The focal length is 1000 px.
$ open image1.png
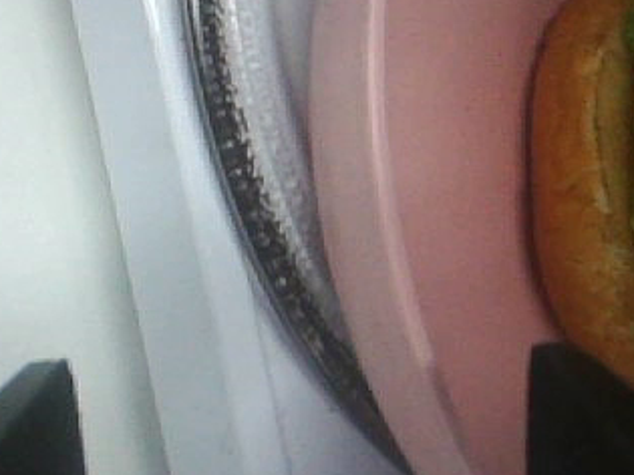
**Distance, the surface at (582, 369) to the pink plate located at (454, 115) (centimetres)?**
9.7 centimetres

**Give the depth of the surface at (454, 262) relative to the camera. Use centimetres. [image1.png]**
19.6 centimetres

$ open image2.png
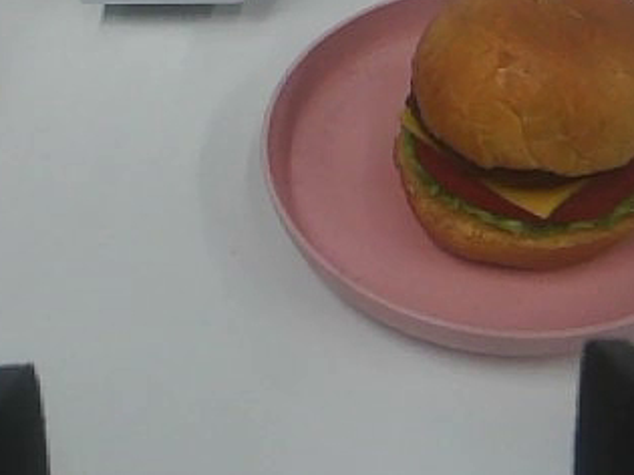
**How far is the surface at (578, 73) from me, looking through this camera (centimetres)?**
36.8 centimetres

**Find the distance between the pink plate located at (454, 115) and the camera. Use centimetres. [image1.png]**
20.0 centimetres

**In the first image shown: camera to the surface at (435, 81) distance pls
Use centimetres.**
19.7 centimetres

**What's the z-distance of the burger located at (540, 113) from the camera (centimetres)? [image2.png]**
37.1 centimetres

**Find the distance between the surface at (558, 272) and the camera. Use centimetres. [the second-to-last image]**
19.9 centimetres

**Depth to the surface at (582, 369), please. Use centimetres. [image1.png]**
11.1 centimetres

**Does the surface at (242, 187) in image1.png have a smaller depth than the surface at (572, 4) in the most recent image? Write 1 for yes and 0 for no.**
1

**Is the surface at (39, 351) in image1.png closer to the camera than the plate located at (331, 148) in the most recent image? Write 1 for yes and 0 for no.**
1

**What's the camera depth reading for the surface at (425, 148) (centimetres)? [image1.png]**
19.4 centimetres

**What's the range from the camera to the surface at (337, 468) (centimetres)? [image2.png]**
38.3 centimetres

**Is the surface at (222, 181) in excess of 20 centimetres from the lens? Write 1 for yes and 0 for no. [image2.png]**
1

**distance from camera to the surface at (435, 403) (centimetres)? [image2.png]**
39.6 centimetres

